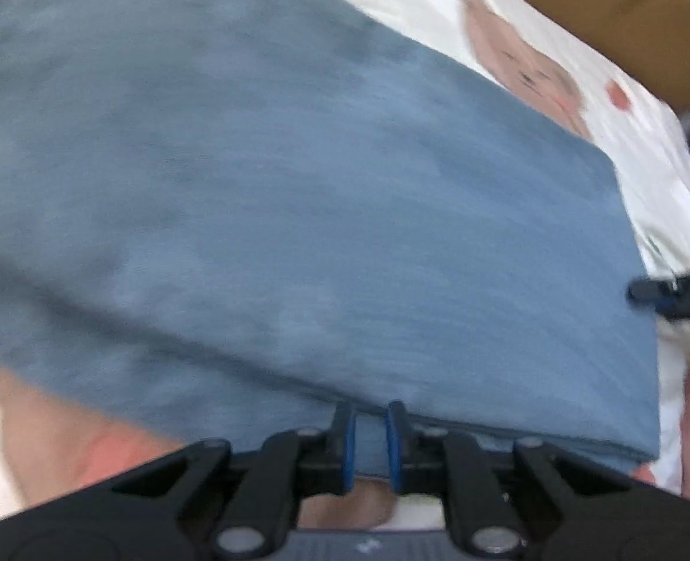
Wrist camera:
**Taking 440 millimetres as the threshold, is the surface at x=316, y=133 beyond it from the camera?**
Nope

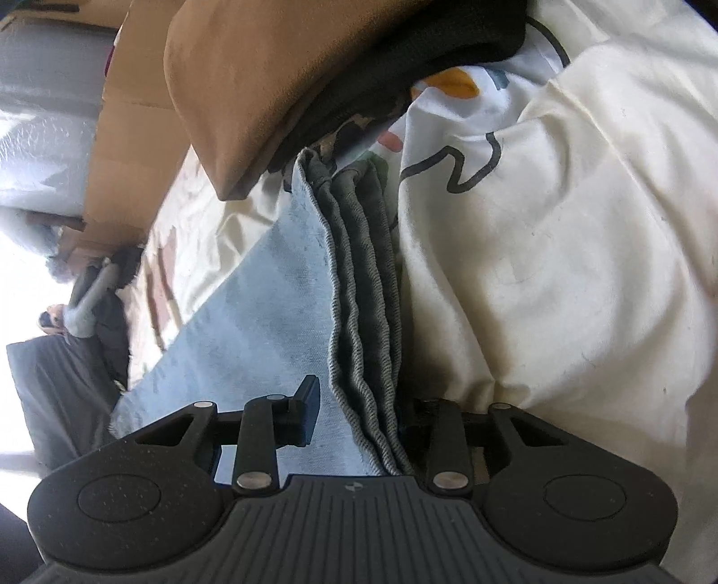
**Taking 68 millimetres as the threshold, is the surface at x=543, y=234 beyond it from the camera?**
Yep

